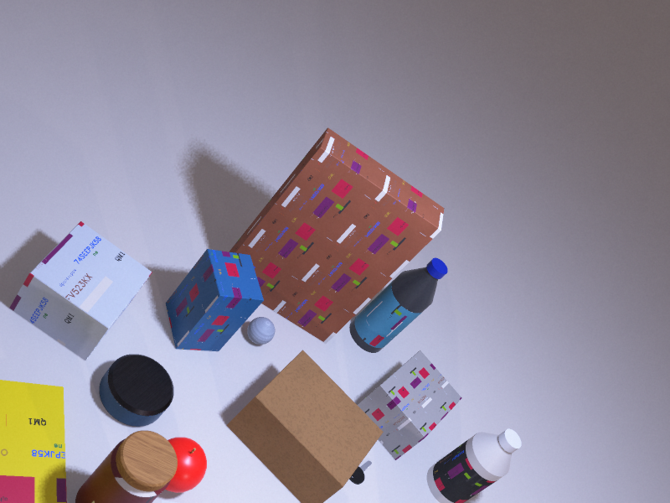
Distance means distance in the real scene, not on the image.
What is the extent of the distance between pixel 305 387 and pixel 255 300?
0.133m

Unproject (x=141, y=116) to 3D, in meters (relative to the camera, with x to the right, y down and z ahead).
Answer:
(-0.318, -0.220, 1.377)

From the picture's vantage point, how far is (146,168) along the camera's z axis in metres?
1.307

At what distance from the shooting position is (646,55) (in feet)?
11.588

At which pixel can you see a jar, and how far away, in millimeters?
(131,471), 828 millimeters

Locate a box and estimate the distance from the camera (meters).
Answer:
(336,235), 1.163 meters

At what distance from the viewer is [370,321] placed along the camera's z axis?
1.306 metres

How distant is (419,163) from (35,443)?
111.3cm

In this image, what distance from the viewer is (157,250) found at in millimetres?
1211

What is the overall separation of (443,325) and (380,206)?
444 millimetres

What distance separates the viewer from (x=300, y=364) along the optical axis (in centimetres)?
112.0

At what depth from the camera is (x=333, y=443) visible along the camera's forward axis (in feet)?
3.499

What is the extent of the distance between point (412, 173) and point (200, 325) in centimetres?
80.9

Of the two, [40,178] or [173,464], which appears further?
[40,178]

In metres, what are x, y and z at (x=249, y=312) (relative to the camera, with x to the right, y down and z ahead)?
(-0.111, 0.079, 1.098)

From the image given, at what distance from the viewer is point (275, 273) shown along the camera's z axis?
1225mm

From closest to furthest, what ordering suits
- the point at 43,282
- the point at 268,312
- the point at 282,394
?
the point at 43,282
the point at 282,394
the point at 268,312

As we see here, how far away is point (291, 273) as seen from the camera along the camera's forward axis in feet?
3.999

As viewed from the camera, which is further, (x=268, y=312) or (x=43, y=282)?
(x=268, y=312)
